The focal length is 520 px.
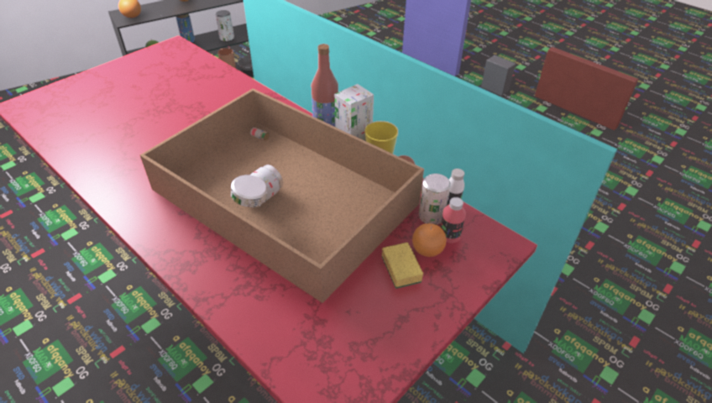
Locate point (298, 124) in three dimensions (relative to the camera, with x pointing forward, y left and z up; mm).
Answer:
(1503, 166, 221)

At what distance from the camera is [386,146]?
1.406 metres

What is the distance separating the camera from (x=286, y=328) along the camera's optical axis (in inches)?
43.40

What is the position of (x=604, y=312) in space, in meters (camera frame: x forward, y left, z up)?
(2.237, -1.065, -0.477)

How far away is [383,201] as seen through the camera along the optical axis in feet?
4.526

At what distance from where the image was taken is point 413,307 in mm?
1144

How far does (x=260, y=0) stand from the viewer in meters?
2.122

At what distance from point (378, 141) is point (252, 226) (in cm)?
43.1

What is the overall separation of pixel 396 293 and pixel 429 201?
245 mm

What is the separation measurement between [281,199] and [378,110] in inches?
28.51

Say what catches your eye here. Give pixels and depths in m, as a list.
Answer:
- bottle (453, 220): 1.227 m
- sponge (401, 265): 1.185 m
- can (434, 198): 1.255 m

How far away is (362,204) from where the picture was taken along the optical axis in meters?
1.372

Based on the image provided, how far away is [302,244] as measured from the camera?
4.161ft

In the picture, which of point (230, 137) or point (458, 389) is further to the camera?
point (458, 389)

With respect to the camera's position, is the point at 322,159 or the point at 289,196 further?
the point at 322,159

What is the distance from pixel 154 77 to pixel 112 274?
1.011 m

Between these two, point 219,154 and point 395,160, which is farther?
point 219,154

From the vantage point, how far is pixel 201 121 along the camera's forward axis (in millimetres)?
1436
